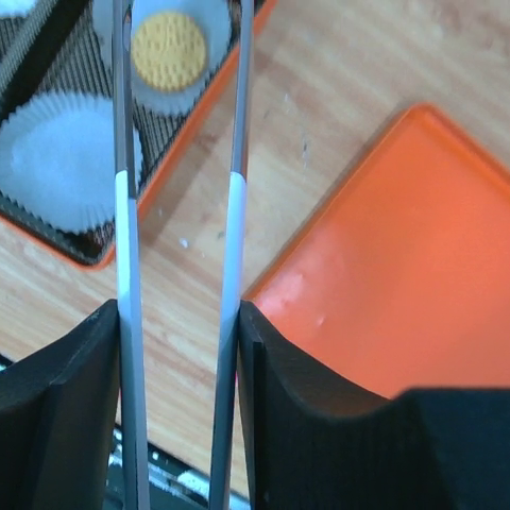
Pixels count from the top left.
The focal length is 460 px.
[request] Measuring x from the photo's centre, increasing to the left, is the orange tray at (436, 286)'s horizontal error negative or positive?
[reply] Negative.
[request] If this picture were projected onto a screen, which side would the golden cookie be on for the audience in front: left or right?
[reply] Left.
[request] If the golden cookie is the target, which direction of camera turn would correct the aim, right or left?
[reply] Left.
